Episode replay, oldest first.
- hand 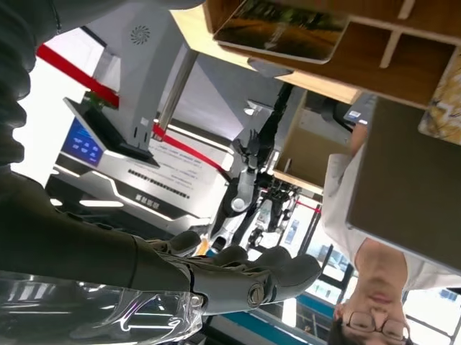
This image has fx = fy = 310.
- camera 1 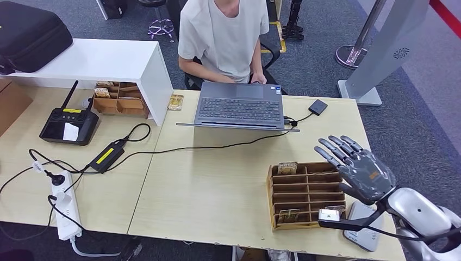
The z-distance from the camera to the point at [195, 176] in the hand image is 764.0 cm.
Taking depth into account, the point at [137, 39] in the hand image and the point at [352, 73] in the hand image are 143.1 cm apart.
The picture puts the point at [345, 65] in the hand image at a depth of 17.8 cm.
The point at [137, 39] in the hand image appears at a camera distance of 140.6 cm.
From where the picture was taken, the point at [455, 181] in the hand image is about 23.0 cm away.
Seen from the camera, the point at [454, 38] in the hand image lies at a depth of 13.4 cm.
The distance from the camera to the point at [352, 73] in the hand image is 17.5 cm.
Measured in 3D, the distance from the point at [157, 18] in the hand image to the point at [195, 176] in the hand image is 631.1 cm.
